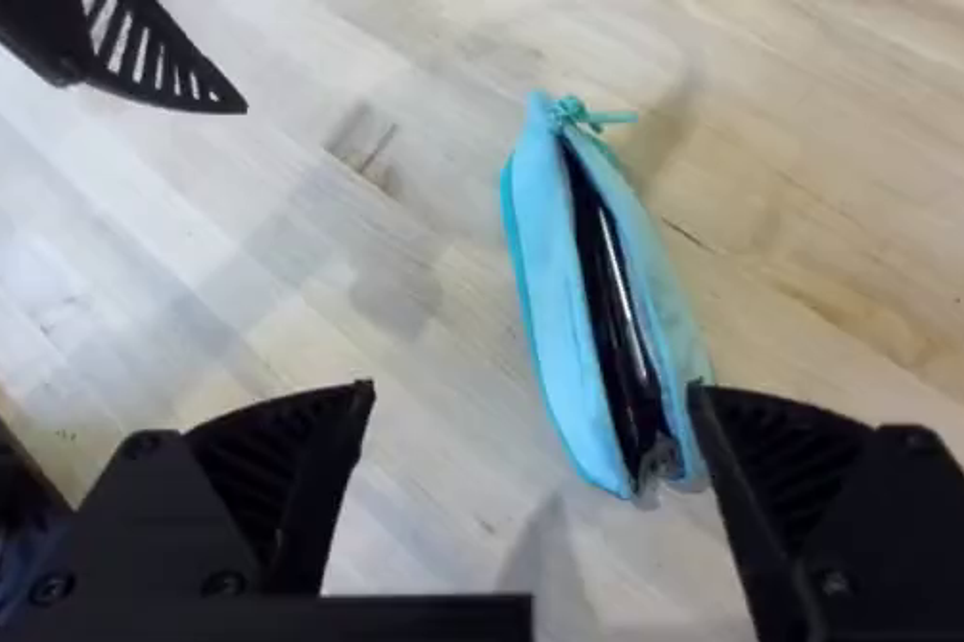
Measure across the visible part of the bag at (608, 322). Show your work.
Actual span ~ 21.1 cm
Edges: (537, 92), (656, 474)
Span in the image = sqrt((656 - 537)**2 + (474 - 92)**2) = 400 px
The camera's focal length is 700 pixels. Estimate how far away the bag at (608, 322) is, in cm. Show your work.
Distance from the camera = focal length * actual span / span in the image = 700 * 21.1 / 400 = 36.9 cm
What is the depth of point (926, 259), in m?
0.399
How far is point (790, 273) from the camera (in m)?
0.411
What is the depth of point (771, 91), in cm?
45.2
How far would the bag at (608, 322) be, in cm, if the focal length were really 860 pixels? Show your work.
Distance from the camera = focal length * actual span / span in the image = 860 * 21.1 / 400 = 45.4 cm
